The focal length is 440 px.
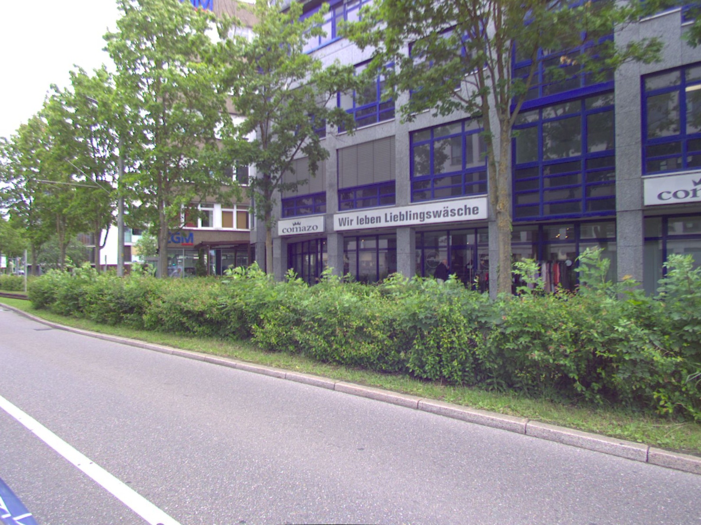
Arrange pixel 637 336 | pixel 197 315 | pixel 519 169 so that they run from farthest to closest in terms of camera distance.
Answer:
pixel 519 169 → pixel 197 315 → pixel 637 336

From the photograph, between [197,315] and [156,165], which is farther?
[156,165]

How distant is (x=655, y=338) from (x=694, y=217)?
13.0 meters

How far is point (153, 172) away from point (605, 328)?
20162mm

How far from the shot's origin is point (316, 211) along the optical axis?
2034cm

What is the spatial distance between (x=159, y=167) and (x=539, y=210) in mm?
16034

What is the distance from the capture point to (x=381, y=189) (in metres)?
18.2

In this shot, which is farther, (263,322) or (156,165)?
(156,165)

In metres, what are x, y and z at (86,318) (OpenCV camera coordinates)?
(-7.80, 1.60, 12.60)

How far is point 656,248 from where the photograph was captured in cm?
1480

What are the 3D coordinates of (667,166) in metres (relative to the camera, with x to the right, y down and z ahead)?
(8.61, -2.53, 12.23)

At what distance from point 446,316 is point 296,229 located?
1609cm

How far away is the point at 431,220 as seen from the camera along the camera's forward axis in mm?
16338

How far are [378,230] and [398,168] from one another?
2547 mm

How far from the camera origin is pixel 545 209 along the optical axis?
47.9ft

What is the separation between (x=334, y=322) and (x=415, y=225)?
11095mm

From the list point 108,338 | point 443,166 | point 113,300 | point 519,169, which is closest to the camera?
point 108,338

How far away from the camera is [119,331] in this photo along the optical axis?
10.5m

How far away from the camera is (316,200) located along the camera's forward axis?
67.2 feet

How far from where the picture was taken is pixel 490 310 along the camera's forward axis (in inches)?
217

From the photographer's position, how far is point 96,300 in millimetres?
11930

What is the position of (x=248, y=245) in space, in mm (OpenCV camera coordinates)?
(-6438, -1062, 27356)

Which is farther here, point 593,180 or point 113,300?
point 593,180
